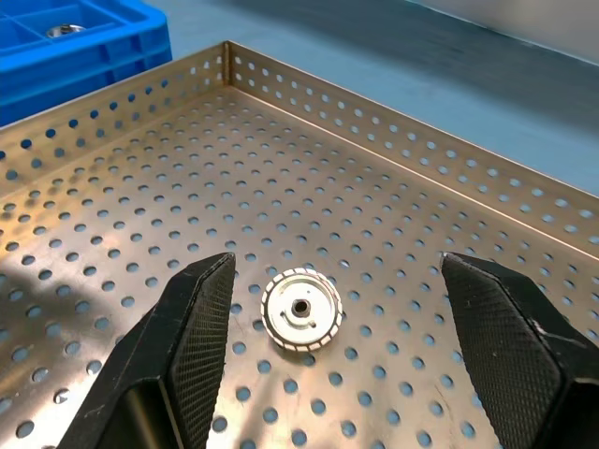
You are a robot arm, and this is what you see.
depth from camera for the spot at pixel (x=314, y=374)

171mm

how much behind the spot at pixel (x=503, y=371) is the spot at pixel (x=580, y=156)

239mm

Report the depth value at the spot at pixel (x=391, y=238).

232mm

The spot at pixel (x=70, y=367) to the spot at pixel (x=354, y=416), how far?

128mm

